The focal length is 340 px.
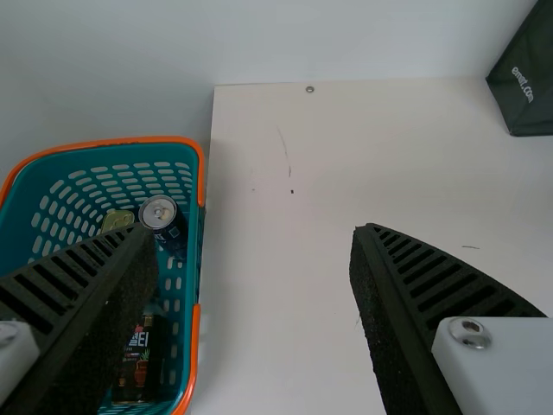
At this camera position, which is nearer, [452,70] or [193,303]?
[193,303]

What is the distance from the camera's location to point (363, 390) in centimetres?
38.4

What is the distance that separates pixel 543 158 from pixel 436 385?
60.7 centimetres

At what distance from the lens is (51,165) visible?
503mm

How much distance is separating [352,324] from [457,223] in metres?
0.21

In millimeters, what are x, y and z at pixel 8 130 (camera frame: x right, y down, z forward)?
(-447, -119, 556)

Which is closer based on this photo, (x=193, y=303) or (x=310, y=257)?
(x=193, y=303)

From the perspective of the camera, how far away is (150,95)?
0.62 metres

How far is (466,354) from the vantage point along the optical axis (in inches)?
2.40

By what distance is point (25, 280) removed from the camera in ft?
0.27

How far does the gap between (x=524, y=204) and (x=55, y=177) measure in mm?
706

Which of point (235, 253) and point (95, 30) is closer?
point (235, 253)

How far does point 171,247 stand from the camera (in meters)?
0.53

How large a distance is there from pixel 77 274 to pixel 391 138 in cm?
52.9

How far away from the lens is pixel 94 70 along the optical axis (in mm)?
573

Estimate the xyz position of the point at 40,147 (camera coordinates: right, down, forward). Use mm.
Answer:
(-439, -102, 619)

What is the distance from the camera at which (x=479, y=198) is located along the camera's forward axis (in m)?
0.49

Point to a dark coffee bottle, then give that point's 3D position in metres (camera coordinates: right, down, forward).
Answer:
(136,367), at (-0.195, 0.231, 0.467)
